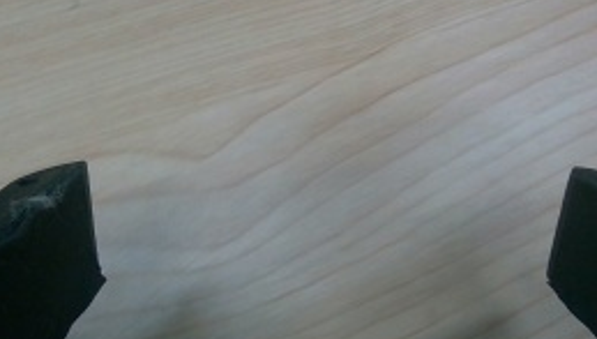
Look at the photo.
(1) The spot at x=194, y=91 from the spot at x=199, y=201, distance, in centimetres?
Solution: 3.5 cm
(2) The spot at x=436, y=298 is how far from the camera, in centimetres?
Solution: 11.3 cm
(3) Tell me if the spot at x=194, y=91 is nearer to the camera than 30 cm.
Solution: yes
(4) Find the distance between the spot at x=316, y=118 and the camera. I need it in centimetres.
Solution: 13.6 cm
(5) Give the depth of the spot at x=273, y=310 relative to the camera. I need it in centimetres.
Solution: 11.4 cm
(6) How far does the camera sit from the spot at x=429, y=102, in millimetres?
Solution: 137 mm
